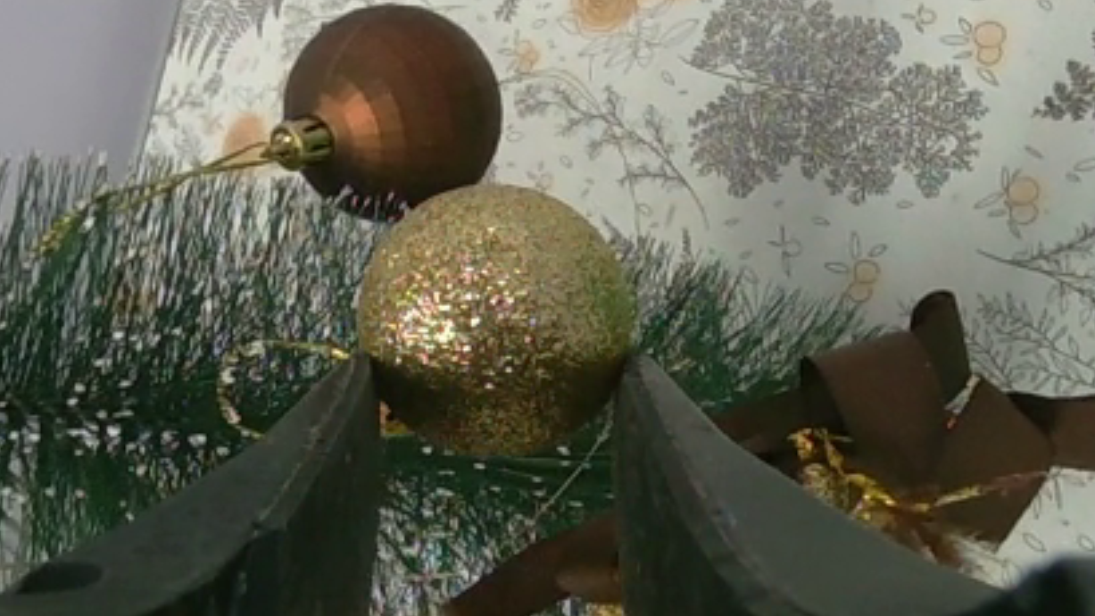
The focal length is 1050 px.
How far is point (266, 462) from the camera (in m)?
0.103
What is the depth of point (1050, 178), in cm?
35.6
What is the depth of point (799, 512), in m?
0.089
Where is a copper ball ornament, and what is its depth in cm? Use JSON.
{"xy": [400, 87], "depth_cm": 21.3}
